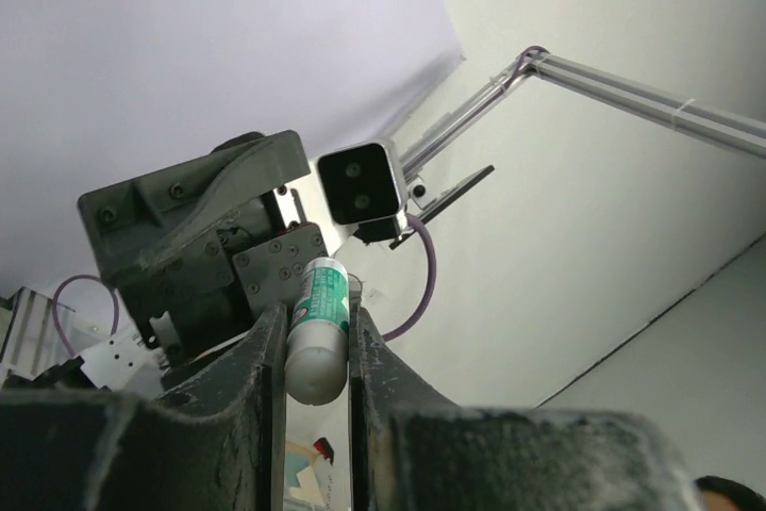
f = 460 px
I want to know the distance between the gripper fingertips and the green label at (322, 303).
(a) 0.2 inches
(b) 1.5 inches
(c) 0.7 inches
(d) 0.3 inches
c
